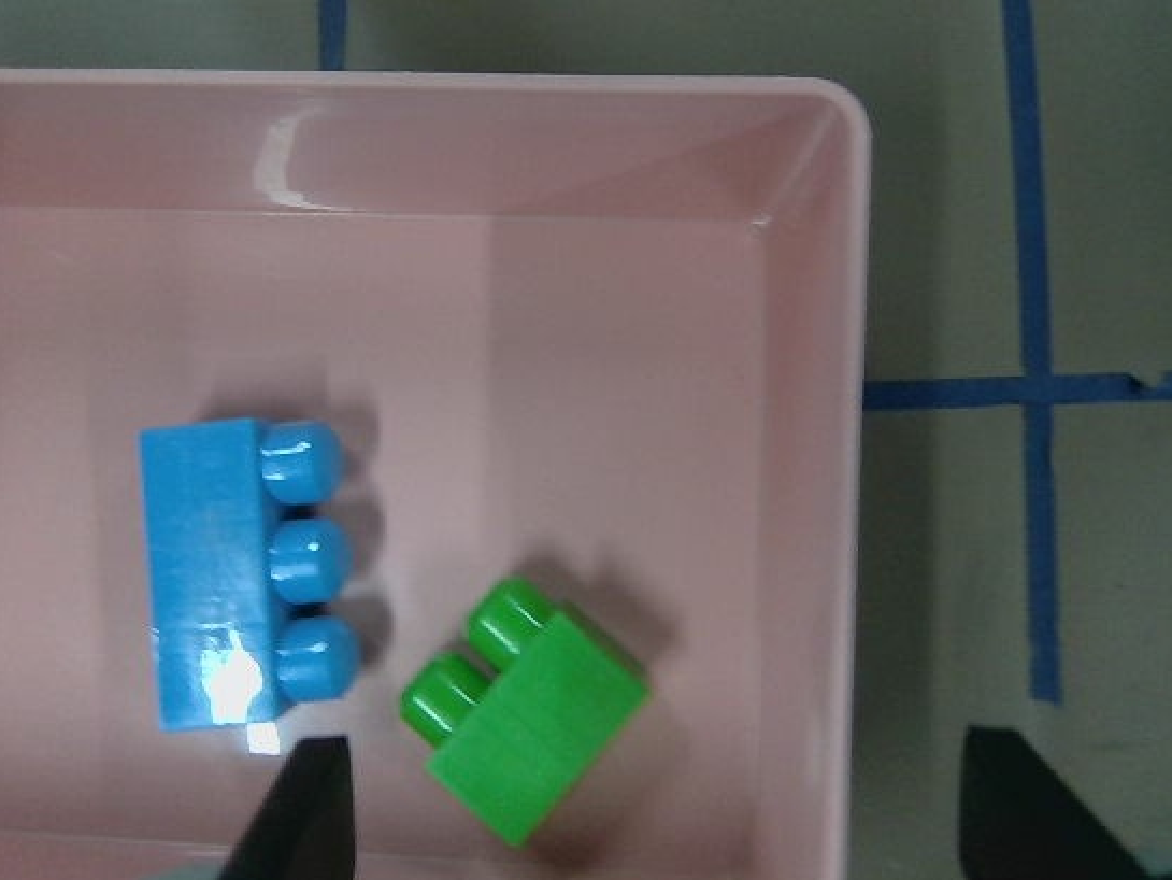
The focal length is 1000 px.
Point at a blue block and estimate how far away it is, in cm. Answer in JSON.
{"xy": [244, 648], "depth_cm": 30.8}
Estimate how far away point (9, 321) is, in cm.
35.5
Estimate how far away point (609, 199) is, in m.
0.326
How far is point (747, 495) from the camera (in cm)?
33.7
